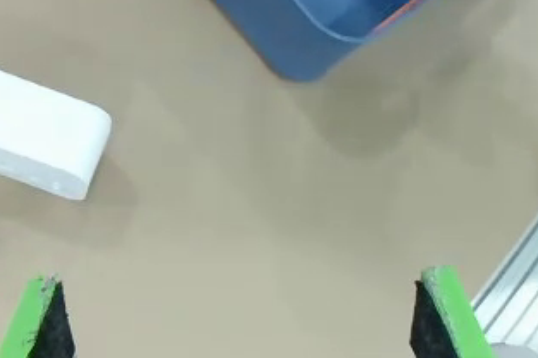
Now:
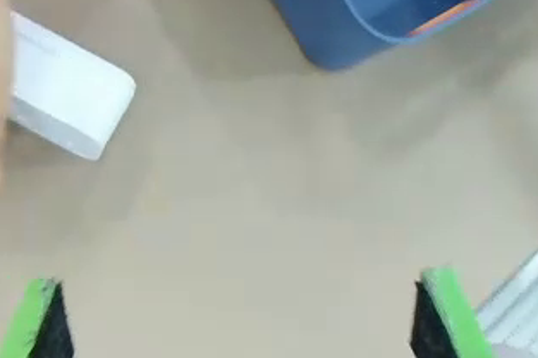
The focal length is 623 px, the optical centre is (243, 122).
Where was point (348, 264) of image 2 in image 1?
[345, 267]
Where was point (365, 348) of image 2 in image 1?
[376, 347]
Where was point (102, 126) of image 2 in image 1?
[83, 164]
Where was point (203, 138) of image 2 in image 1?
[184, 165]
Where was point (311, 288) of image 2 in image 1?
[313, 295]
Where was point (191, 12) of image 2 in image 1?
[155, 45]
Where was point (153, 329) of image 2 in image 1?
out of view
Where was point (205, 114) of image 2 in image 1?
[182, 141]
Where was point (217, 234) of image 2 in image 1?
[212, 257]
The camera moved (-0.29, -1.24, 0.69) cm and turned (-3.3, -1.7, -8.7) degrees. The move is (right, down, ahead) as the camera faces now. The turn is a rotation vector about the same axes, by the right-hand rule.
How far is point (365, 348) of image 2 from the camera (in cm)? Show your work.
Same point in image 1: (376, 347)
Lens distortion: too large to triangulate
Depth by eye ~ 46.0 cm
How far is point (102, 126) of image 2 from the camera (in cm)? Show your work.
Same point in image 1: (83, 164)
Lens distortion: small
Corrected for the turn = (83, 164) rotated by (3.3, 1.7, 8.7) degrees = (101, 105)
Parallax in y = 105 - 126 = -21 px
Pixels from centre = 105 - 122 = -17 px
Depth = (focal length * move down - pixels from centre * move ahead) / parallax = (623 * (-1.24) - (-17) * 0.69) / (-21) = (-772.52 - (-11.73)) / (-21) = -760.79 / (-21) = 36.2 cm
